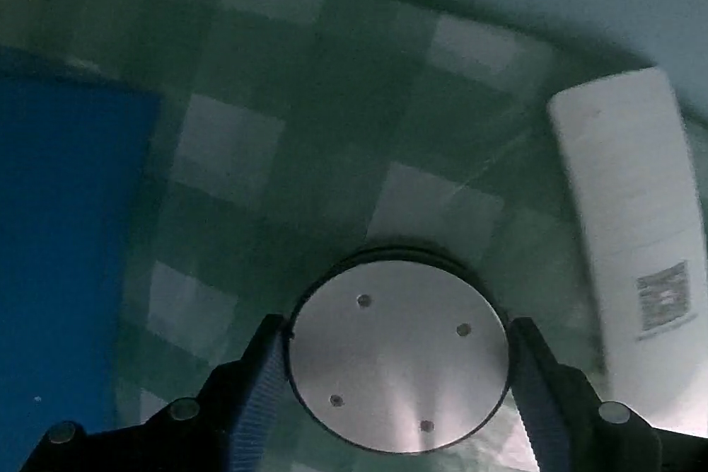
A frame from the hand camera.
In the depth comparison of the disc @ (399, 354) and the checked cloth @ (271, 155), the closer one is the disc.
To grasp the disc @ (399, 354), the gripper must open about 6 cm.
